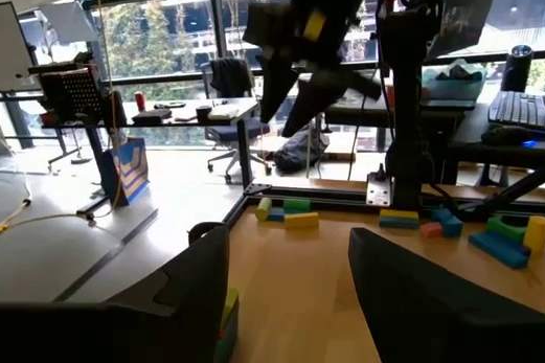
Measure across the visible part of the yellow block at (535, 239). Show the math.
Real span ≈ 6.4 cm
Edge pixels: (532, 252), (542, 217)
Apparent span = √((542 − 532)² + (252 − 217)²) = 36 px
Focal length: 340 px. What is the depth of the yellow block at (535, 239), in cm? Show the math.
Depth = focal length × real span ÷ apparent span = 340 × 6.4 ÷ 36 = 60.4 cm
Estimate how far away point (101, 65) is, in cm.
363.3
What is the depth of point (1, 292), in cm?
199.7
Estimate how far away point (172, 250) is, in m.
2.275
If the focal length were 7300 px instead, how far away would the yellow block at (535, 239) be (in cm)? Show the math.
Depth = focal length × real span ÷ apparent span = 7300 × 6.4 ÷ 36 = 1297.8 cm
